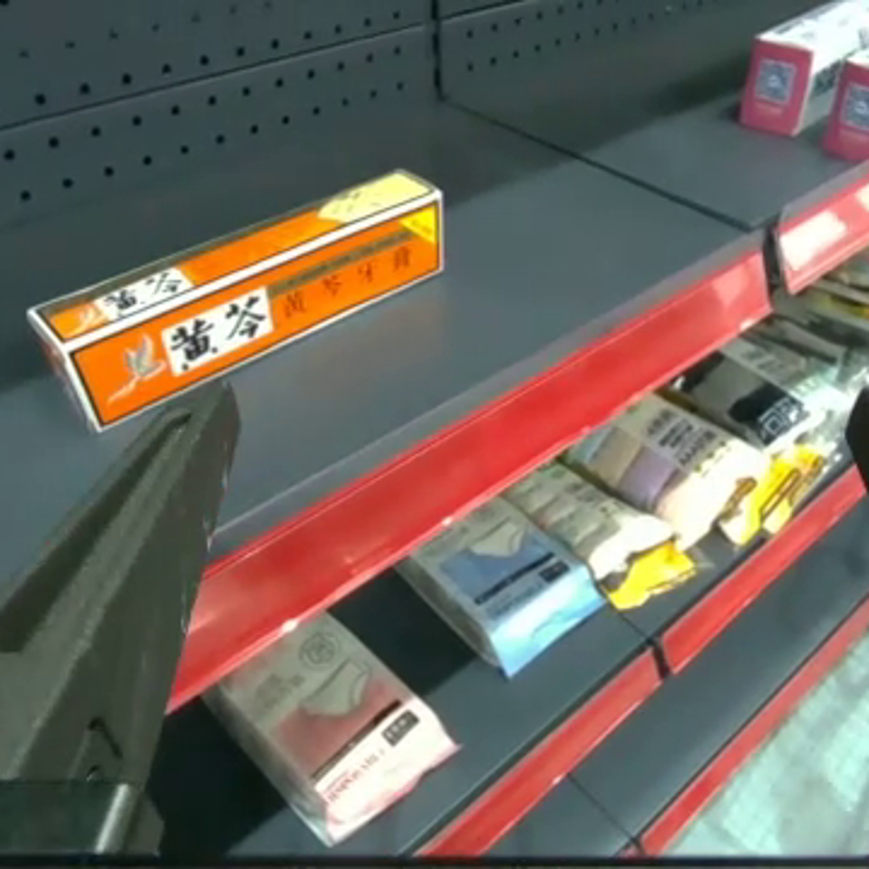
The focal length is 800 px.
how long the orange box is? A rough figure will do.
approximately 19 centimetres
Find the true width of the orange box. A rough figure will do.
approximately 5 centimetres
